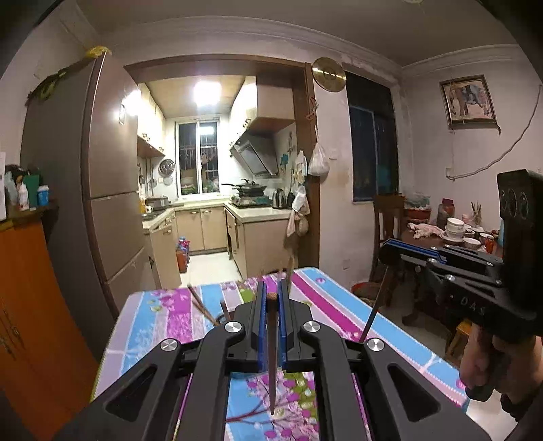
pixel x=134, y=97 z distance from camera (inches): 33.9
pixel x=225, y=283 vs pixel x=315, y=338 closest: pixel x=315, y=338
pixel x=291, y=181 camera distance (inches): 81.0
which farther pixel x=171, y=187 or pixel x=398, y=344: pixel x=171, y=187
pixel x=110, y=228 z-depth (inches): 29.5
